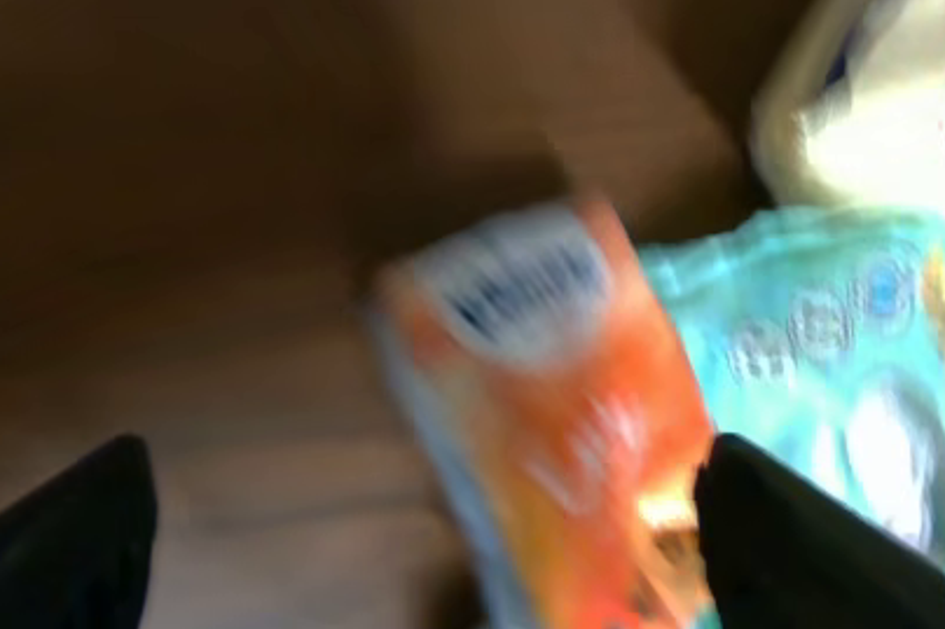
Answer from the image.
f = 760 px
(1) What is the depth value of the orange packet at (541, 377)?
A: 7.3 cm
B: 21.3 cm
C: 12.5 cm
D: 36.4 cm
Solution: C: 12.5 cm
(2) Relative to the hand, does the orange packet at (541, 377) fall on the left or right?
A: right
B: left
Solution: A: right
